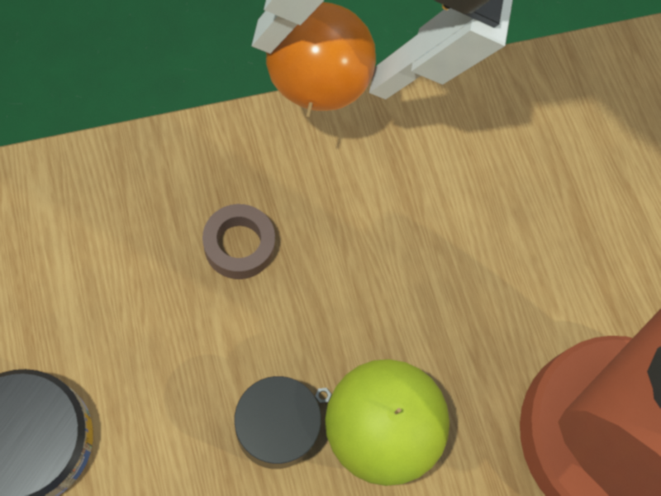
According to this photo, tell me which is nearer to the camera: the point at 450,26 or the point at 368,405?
the point at 450,26

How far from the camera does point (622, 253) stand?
0.628m

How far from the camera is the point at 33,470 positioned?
1.654 feet

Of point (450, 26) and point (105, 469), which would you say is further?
point (105, 469)

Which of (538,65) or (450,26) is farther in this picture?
(538,65)

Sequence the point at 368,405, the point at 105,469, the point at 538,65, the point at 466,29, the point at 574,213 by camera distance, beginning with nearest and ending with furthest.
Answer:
1. the point at 466,29
2. the point at 368,405
3. the point at 105,469
4. the point at 574,213
5. the point at 538,65

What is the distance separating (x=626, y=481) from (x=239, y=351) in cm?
26.6

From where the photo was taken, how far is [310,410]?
0.527m

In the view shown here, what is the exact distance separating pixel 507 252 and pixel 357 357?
143 mm

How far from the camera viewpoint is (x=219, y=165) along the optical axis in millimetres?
625

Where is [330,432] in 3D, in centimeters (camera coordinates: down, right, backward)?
(11.7, 0.0, -51.6)

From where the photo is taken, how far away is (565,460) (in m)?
0.534

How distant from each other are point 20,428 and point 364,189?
0.973ft

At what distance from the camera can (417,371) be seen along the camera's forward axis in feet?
1.708

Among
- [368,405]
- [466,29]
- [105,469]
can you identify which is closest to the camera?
[466,29]

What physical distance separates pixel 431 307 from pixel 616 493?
0.181 meters

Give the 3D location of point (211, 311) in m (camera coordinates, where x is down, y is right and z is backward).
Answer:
(0.045, -0.086, -0.585)

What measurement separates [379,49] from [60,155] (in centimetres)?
86.4

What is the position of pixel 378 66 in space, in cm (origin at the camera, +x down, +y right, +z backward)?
(-12.1, 3.2, -54.2)

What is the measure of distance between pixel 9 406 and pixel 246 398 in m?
0.150

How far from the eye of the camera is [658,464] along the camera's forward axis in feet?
1.366

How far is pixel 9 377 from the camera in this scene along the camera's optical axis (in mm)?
523

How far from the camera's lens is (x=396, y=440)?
49.2cm
